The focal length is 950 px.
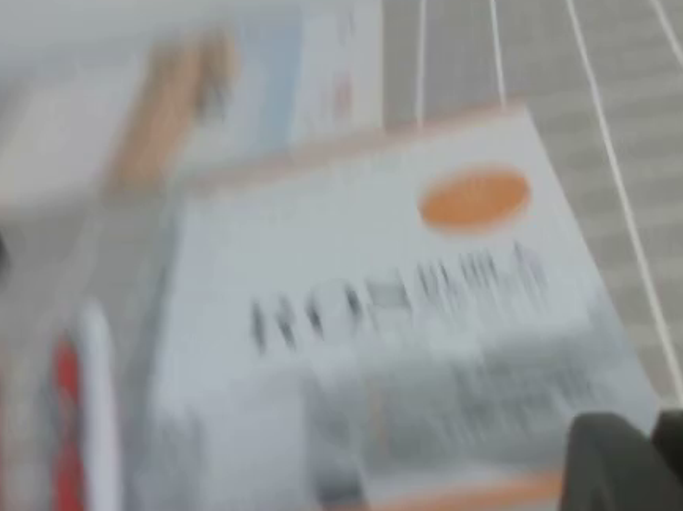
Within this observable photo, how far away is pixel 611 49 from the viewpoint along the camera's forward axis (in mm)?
698

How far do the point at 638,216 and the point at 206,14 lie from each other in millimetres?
388

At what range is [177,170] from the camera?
62.2 cm

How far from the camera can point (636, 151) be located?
56.4 centimetres

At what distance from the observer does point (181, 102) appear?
698mm

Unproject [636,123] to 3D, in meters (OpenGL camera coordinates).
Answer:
(0.176, 0.079, -0.597)

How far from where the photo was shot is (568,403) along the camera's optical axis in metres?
0.37

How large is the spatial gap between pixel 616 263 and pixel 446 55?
26.2cm

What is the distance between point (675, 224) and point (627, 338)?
0.302 ft

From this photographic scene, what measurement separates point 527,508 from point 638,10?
0.50 meters

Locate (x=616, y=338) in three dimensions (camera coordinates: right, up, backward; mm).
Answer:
(111, -34, -397)

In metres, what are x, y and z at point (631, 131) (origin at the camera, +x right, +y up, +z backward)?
(0.172, 0.073, -0.590)

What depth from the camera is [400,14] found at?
2.411ft

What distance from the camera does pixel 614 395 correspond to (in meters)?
0.37

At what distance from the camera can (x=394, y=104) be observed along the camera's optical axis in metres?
0.64

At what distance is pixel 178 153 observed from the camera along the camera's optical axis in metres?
0.64
